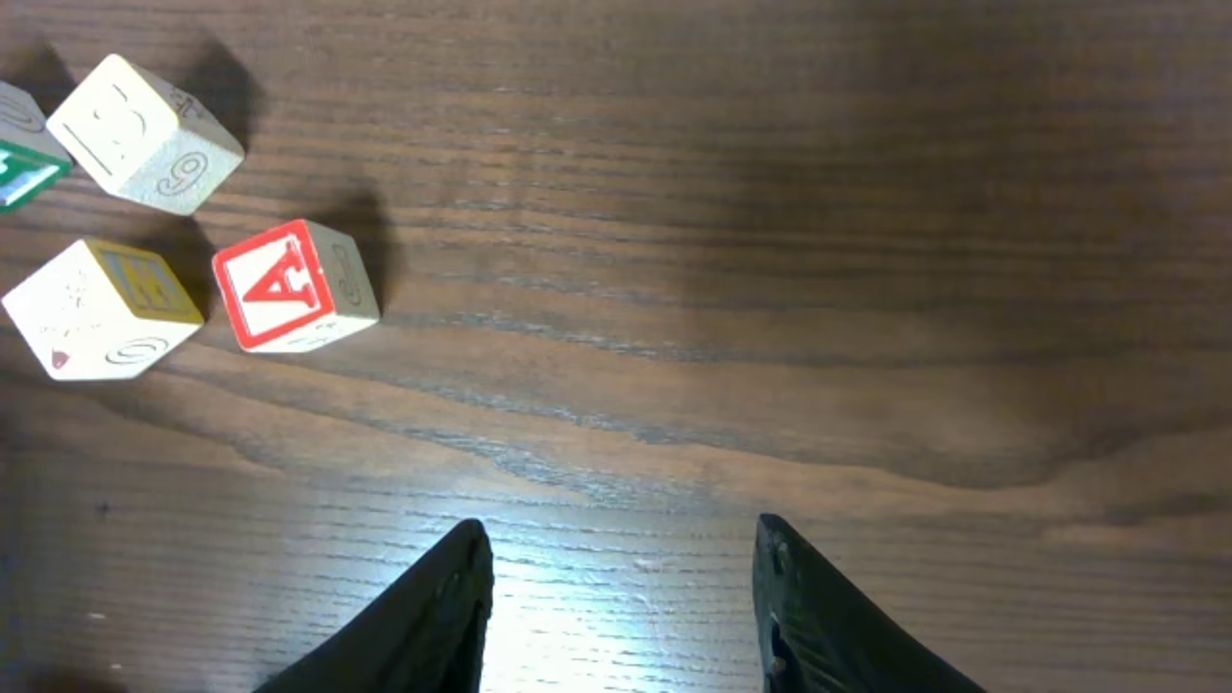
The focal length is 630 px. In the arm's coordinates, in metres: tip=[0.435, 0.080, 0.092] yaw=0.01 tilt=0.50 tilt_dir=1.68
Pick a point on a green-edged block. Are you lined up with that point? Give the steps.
Green-edged block: pixel (31, 170)
Going straight down, the gripper lands at: (629, 478)
Offset right in the picture: about -0.194 m
Offset up in the picture: about 0.097 m
Picture right, in the arm's axes = (cos(yaw), sin(yaw)) = (cos(0.01), sin(0.01)) = (1.000, 0.010)
Picture up, in the arm's axes = (-sin(yaw), cos(yaw)) = (-0.010, 1.000)
Move = offset right * picture right + offset up * picture up = -0.194 * (1.000, 0.010) + 0.097 * (-0.010, 1.000) = (-0.195, 0.095) m
New position = tip + move = (0.435, 0.080) + (-0.195, 0.095) = (0.240, 0.175) m
Distance to move = sqrt((-0.195)^2 + 0.095^2) = 0.217 m
Lined up (within 0.02 m)? 0.217 >= 0.02, so no
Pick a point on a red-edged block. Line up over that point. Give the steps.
Red-edged block: pixel (293, 278)
Going straight down, the gripper lands at: (629, 478)
Offset right in the picture: about -0.092 m
Offset up in the picture: about 0.057 m
Picture right, in the arm's axes = (cos(yaw), sin(yaw)) = (cos(0.01), sin(0.01)) = (1.000, 0.010)
Picture up, in the arm's axes = (-sin(yaw), cos(yaw)) = (-0.010, 1.000)
Move = offset right * picture right + offset up * picture up = -0.092 * (1.000, 0.010) + 0.057 * (-0.010, 1.000) = (-0.093, 0.056) m
New position = tip + move = (0.435, 0.080) + (-0.093, 0.056) = (0.342, 0.136) m
Distance to move = sqrt((-0.093)^2 + 0.056^2) = 0.109 m
Lined up before the move (within 0.02 m)? 0.109 >= 0.02, so no
